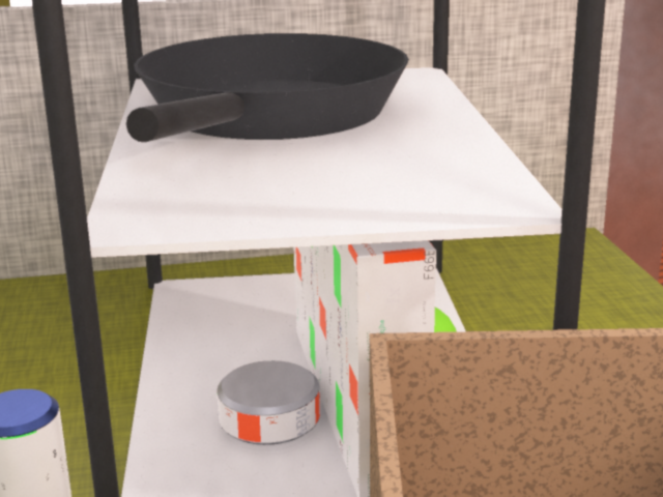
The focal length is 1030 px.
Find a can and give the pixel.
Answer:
(268, 402)

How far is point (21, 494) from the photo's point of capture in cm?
64.3

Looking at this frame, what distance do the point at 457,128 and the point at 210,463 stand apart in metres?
0.339

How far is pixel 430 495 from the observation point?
691 millimetres

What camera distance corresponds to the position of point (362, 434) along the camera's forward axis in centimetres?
73.7

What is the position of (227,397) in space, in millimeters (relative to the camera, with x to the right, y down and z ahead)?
(-84, 120, 834)

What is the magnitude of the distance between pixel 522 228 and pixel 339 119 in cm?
23.8

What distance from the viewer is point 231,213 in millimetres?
680

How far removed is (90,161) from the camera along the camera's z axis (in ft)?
3.695

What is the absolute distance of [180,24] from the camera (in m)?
1.088

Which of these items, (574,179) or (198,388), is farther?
(198,388)

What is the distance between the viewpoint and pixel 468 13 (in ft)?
3.743

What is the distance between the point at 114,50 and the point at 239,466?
19.59 inches

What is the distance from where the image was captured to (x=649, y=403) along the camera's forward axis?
663 millimetres

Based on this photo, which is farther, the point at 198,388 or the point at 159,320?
the point at 159,320

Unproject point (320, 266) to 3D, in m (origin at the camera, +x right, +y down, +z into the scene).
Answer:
(-0.009, 0.015, 0.833)

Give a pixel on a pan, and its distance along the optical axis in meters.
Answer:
(265, 74), 1.007 meters

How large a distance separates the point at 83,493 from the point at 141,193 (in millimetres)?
242

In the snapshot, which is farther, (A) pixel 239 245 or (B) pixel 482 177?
(B) pixel 482 177
